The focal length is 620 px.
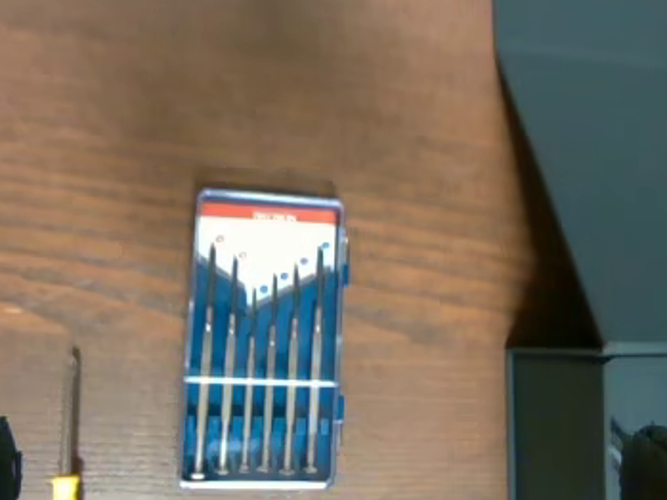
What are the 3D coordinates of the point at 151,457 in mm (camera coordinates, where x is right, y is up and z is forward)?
(-82, -93, 278)

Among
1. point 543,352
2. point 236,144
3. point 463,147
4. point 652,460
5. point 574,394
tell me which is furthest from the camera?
point 463,147

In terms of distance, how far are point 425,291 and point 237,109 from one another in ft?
0.429

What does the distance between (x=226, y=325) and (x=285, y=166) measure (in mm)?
84

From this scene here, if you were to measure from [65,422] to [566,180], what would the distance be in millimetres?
252

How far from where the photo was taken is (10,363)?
0.271 m

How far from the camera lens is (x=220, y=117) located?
1.001 feet

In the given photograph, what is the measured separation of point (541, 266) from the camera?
330 mm

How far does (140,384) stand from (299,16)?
0.200 m

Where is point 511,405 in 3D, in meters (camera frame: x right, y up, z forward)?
(0.088, -0.077, 0.311)

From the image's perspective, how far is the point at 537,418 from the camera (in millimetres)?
290

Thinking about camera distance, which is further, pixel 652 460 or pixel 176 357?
pixel 176 357

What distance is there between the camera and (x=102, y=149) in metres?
0.291

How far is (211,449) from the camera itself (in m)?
0.271

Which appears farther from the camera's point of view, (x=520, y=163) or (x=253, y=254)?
(x=520, y=163)

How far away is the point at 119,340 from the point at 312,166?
0.406 feet

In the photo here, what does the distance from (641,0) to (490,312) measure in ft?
0.692

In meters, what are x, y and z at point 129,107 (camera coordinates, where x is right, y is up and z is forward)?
(-0.099, 0.069, 0.296)

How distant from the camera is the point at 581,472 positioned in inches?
10.13

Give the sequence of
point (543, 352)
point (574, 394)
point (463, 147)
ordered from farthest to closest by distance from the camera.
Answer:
point (463, 147) → point (543, 352) → point (574, 394)

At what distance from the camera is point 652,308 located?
0.255 m

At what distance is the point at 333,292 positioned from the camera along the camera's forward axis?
0.975ft

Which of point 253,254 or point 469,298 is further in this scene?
point 469,298
